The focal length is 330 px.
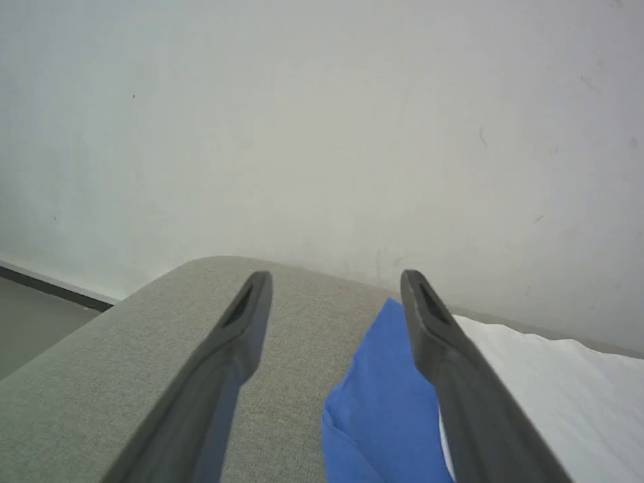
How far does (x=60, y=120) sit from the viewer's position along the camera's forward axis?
2.314ft

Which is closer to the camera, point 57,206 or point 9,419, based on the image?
point 9,419

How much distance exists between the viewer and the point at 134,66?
23.20 inches

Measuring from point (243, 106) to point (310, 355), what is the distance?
16.70 inches

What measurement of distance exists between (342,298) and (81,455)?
280 millimetres

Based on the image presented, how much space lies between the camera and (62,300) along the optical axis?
0.936 metres

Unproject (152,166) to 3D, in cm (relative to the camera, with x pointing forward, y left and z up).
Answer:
(67.1, 33.5, 15.0)

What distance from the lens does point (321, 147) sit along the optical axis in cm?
54.3

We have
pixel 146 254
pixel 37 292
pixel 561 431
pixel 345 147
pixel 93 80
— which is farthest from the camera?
pixel 37 292

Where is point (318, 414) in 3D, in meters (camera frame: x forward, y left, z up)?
(0.269, 0.002, -0.139)

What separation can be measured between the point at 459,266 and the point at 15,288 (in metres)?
1.204

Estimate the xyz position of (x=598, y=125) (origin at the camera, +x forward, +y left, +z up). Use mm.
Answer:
(400, -370, 156)

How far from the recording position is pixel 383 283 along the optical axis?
2.005 ft

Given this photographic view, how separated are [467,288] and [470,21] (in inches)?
16.01

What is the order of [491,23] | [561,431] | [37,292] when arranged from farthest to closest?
[37,292], [491,23], [561,431]

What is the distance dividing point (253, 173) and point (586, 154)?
52.4 centimetres

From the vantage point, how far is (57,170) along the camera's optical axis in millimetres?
773

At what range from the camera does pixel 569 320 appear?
0.516m

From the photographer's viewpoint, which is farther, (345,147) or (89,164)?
(89,164)

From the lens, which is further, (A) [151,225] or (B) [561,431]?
(A) [151,225]

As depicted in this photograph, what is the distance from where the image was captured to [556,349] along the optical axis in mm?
329

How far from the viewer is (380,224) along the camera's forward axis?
1.857 ft

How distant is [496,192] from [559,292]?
0.663ft
